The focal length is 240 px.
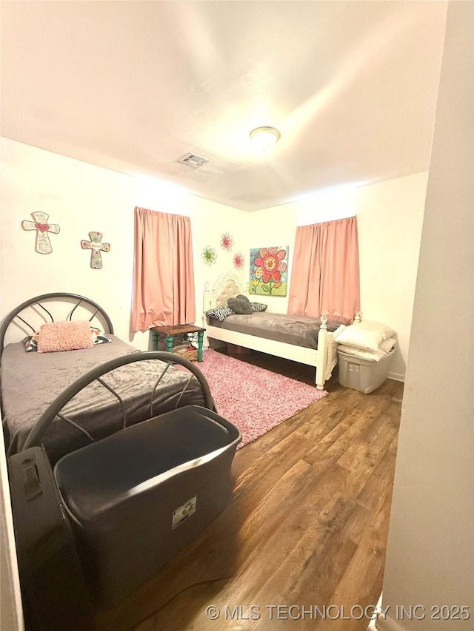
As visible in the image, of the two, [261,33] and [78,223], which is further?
[78,223]

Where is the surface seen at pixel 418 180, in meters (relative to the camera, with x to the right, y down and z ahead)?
(1.94, -1.45, 2.60)

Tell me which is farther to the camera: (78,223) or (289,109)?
(78,223)

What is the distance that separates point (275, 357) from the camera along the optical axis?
3.57m

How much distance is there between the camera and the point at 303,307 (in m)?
3.64

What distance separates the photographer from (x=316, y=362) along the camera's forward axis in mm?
2537

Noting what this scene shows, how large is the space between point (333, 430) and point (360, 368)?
34.1 inches

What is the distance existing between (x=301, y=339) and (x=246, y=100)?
6.83ft

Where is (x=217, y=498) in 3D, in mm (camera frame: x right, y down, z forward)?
(-92, 857, 1143)

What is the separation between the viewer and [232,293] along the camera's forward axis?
4.22 m

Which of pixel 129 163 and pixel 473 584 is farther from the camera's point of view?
pixel 129 163

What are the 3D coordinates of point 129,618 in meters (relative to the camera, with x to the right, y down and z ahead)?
(-0.37, 1.03, 0.83)

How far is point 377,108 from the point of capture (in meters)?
1.63

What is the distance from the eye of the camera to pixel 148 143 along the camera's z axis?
2.15 m

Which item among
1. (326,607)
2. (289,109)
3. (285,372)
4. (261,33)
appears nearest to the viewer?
(326,607)

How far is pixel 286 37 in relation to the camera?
118 centimetres

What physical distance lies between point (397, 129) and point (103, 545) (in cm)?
292

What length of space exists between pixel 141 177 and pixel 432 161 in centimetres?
311

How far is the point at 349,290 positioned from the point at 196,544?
295 centimetres

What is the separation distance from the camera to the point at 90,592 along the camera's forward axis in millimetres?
828

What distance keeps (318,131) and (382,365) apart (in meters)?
2.25

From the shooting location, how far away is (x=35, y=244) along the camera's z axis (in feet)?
7.83

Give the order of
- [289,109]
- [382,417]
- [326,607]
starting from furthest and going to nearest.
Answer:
[382,417] > [289,109] > [326,607]
